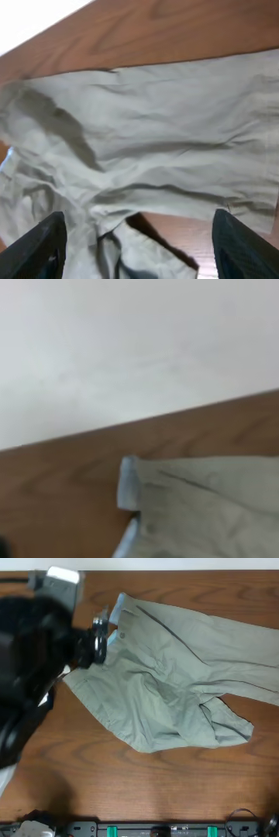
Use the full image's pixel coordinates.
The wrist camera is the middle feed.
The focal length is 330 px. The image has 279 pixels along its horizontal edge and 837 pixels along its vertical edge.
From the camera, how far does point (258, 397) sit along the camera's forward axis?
72.6 cm

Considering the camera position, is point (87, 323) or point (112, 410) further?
point (112, 410)

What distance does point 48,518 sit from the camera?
552 millimetres

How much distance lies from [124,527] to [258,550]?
0.699 ft

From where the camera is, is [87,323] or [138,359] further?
[138,359]

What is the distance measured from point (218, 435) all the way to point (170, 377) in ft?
0.492

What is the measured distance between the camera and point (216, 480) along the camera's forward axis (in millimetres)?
589

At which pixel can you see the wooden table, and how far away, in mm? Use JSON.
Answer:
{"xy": [31, 489], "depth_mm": 592}

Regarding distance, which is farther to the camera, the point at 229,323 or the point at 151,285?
the point at 229,323

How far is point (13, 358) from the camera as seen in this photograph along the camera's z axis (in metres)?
0.527

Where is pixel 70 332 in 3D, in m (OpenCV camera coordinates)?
(-0.105, -0.130, 0.519)

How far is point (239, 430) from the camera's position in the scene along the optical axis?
2.185ft

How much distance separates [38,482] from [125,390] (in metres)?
0.230

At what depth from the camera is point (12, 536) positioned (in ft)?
1.755

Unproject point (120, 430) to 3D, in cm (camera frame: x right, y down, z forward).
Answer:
(-3.8, 2.5, 67.9)

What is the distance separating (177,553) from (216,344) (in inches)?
14.45

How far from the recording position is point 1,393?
566 mm

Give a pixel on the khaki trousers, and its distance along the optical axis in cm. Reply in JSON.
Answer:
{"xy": [265, 519], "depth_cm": 53.4}

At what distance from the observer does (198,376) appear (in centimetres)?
65.0
